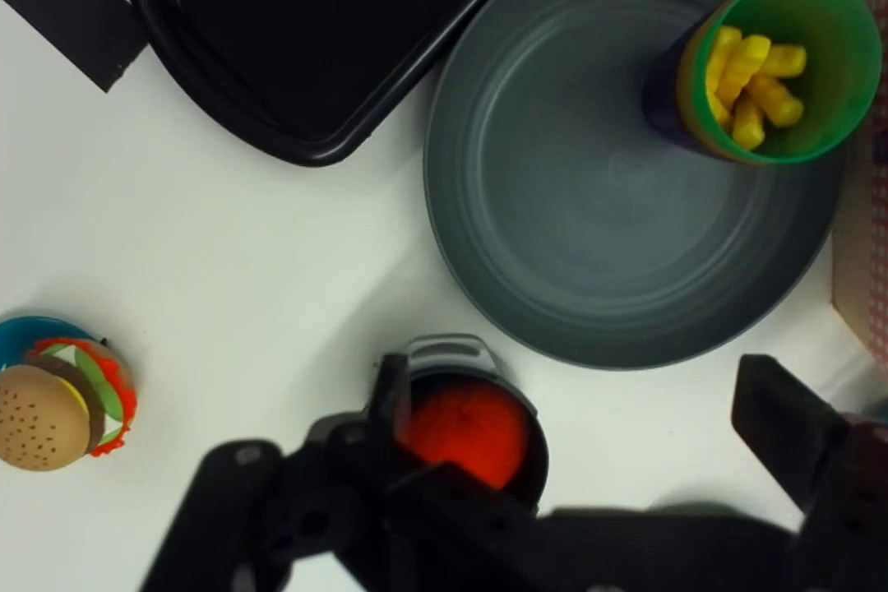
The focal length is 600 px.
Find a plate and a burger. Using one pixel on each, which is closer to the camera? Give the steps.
Plate: at (598, 222), depth ≈ 39.5 cm
Burger: at (35, 420), depth ≈ 33.6 cm
Comparison: 33.6 < 39.5
Closer: burger
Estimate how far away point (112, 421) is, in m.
0.371
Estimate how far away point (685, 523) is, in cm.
9.5
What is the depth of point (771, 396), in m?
0.142
